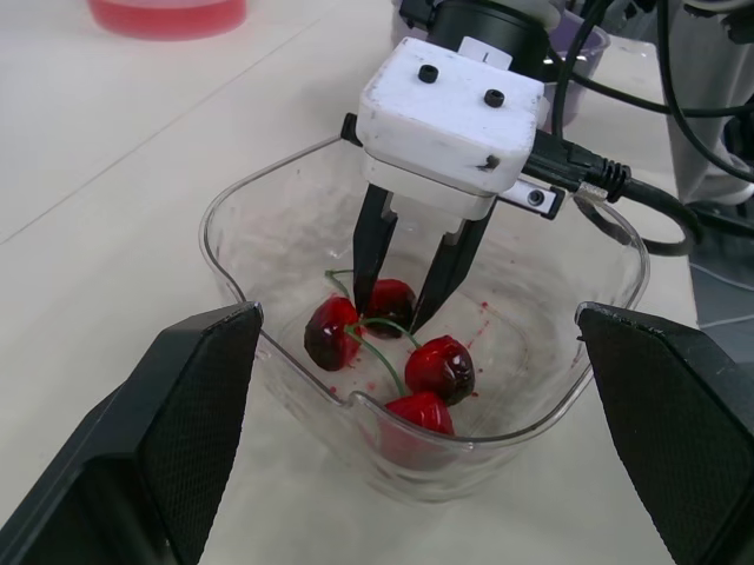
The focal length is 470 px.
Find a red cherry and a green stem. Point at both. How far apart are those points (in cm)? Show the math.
Red cherry: at (441, 367), depth ≈ 19.7 cm
Green stem: at (349, 328), depth ≈ 20.7 cm
Offset in the image plane ≈ 4.2 cm
Depth offset = 20.7 − 19.7 = 1.0 cm
Distance = √(offset in the image plane² + depth offset²) = √(4.2² + 1.0²) = 4.3 cm
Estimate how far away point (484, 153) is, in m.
0.11
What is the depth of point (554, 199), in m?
0.16
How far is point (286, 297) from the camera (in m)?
0.24
